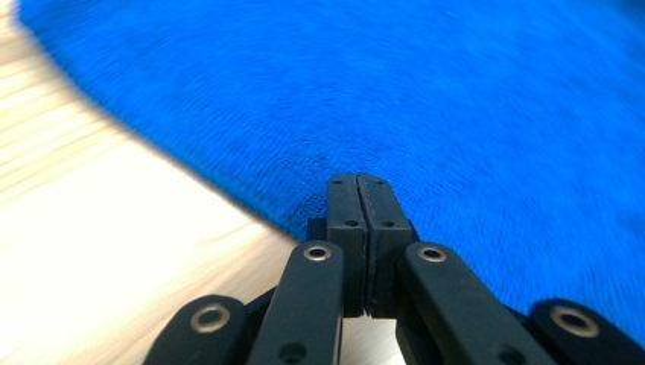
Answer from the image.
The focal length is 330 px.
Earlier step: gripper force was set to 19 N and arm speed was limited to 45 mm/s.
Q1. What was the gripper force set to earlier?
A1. 19 N

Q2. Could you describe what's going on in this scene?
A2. A black gripper with its two fingers together reaches in from the bottom of the view, near the edge of a bright blue piece of fabric. The fabric lies on a pale wooden surface that is brightly lit on the left.

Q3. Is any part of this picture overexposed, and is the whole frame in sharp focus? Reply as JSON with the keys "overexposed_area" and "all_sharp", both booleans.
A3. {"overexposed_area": true, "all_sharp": false}

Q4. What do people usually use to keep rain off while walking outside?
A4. An umbrella or a raincoat

Q5. What's the spatial distance between the blue cloth seen at 425,98 and the point at 537,149 (cm)? Round it. Just the number.
A5. 7

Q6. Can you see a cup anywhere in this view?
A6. No, there is no cup in view.

